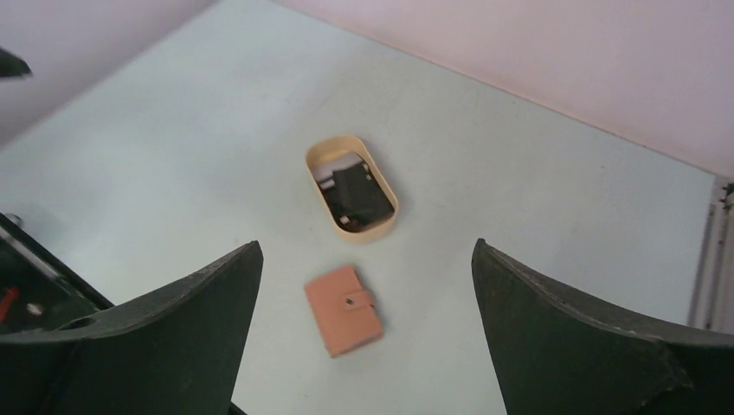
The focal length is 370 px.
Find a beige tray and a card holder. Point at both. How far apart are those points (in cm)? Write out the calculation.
Beige tray: at (330, 149), depth ≈ 63.8 cm
Card holder: at (340, 300), depth ≈ 50.0 cm
Difference across the image ≈ 22.6 cm
Depth difference = 63.8 − 50.0 = 13.8 cm
Distance = √(difference across the image² + depth difference²) = √(22.6² + 13.8²) = 26.5 cm
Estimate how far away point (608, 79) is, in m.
0.626
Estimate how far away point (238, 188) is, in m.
0.624
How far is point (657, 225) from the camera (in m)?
0.578
